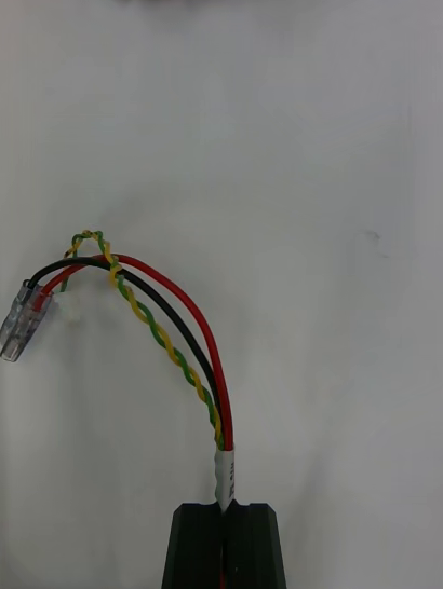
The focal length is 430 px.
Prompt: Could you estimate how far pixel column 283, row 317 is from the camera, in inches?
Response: 5 inches.

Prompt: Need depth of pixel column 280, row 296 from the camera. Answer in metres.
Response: 0.12 metres.

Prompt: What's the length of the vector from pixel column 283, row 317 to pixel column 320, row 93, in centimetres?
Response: 6 centimetres.

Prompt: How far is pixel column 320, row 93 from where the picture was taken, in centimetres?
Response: 10 centimetres.

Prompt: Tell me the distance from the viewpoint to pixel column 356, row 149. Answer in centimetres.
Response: 11 centimetres.

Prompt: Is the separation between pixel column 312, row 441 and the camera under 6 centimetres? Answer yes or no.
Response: No.

